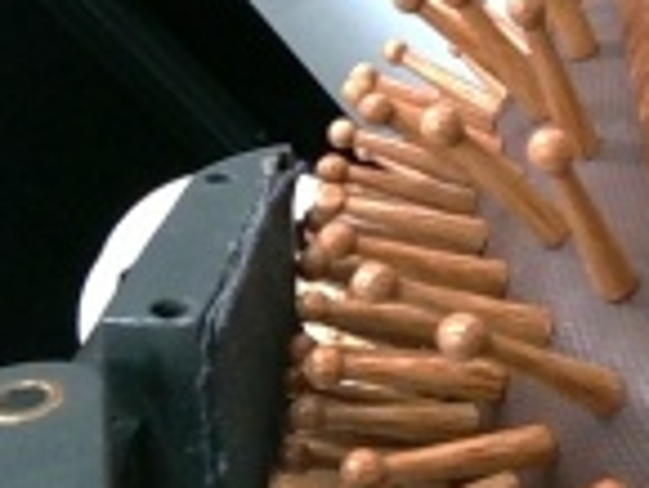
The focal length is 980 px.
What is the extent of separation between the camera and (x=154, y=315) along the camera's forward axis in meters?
0.079

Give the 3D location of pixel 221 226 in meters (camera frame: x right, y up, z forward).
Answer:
(-0.009, 0.002, 0.091)

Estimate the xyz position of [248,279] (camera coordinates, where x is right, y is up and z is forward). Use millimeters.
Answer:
(-6, -3, 85)

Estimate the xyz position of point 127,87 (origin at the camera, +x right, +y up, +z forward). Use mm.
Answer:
(-297, 244, 1525)

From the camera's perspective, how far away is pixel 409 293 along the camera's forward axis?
93mm

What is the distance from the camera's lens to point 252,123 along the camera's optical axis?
1538 millimetres

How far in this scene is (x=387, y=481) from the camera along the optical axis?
86mm

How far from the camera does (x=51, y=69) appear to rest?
147.8 cm

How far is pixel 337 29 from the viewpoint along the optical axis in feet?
5.457

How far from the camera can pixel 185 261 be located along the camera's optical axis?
8.6cm

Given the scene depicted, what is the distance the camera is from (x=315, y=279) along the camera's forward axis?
0.099m

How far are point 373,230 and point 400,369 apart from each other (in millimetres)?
18

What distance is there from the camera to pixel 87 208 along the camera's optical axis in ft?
4.961
